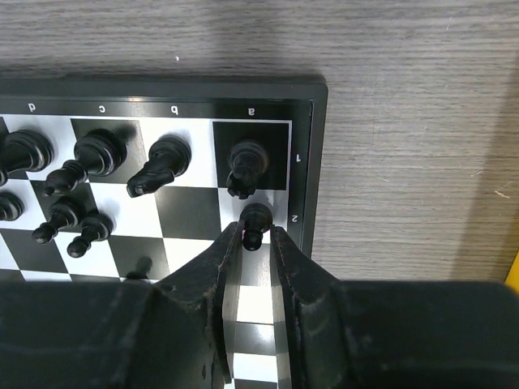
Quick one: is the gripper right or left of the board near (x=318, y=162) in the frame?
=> Left.
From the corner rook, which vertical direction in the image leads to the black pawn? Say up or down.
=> Down.
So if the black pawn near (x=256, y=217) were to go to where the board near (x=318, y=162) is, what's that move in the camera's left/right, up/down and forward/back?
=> Right: 2.7cm, up: 2.5cm, back: 0.9cm.
